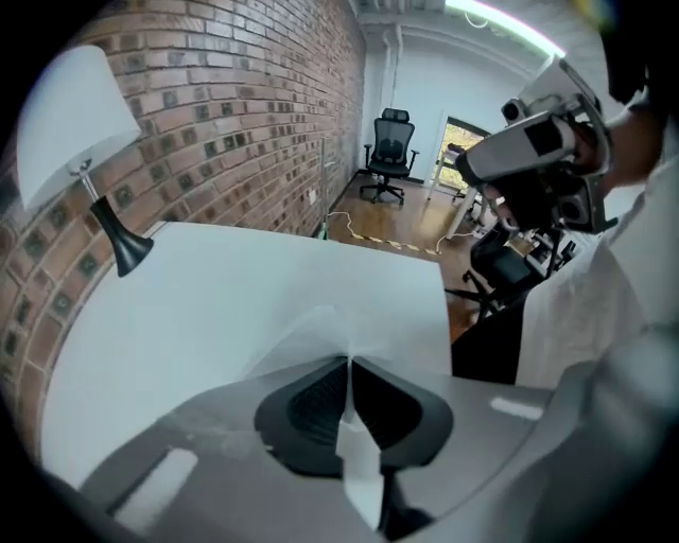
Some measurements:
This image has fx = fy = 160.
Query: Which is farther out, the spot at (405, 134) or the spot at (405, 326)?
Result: The spot at (405, 134)
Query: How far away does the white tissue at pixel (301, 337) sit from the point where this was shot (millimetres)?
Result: About 121 mm
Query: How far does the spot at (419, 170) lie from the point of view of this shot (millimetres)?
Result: About 2389 mm
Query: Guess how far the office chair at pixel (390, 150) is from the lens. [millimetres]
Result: About 1777 mm
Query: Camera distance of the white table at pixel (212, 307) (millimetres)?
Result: About 131 mm
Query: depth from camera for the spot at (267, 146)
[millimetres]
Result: About 554 mm
